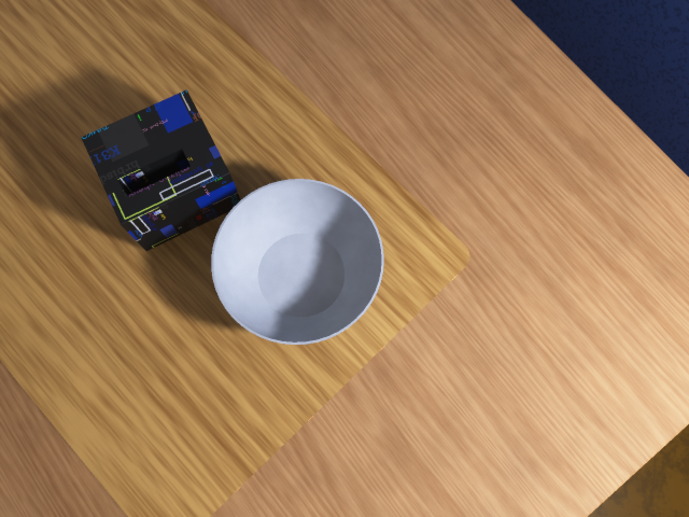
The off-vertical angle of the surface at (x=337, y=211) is 32°.
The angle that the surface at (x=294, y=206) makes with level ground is 55°.
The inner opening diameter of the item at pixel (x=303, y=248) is 14.5 cm.
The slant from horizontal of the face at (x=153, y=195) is 0°.
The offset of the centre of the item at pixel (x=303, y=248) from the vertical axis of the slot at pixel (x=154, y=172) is 14.3 cm.
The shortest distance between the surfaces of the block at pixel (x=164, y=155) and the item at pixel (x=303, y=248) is 1.8 cm.
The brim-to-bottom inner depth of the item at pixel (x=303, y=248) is 5.3 cm.
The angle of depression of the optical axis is 74°.
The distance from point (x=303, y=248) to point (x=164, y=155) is 15.2 cm.
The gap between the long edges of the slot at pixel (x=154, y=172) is 1.8 cm.
